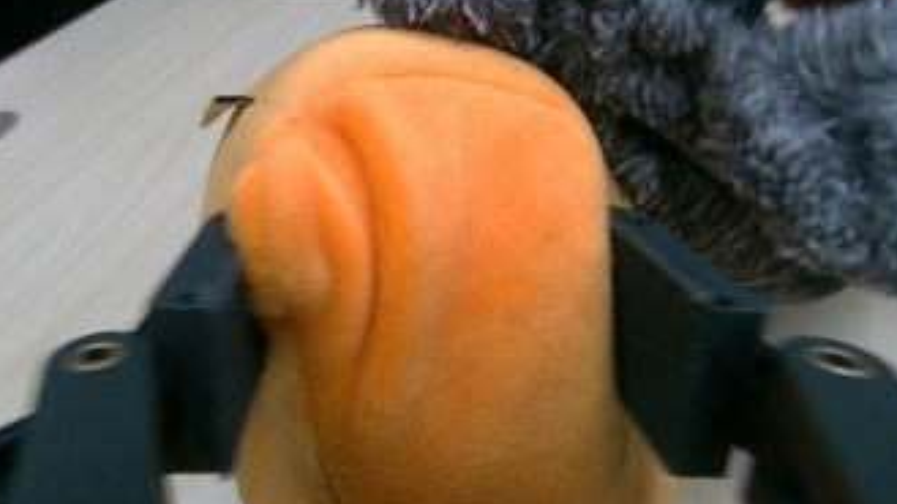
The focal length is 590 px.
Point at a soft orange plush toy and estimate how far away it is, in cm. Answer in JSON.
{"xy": [407, 181], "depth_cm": 8.0}
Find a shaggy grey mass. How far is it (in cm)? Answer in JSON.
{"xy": [772, 129], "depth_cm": 10.5}
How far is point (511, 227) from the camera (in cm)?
8.2
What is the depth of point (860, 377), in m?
0.061
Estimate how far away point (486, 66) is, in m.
0.089
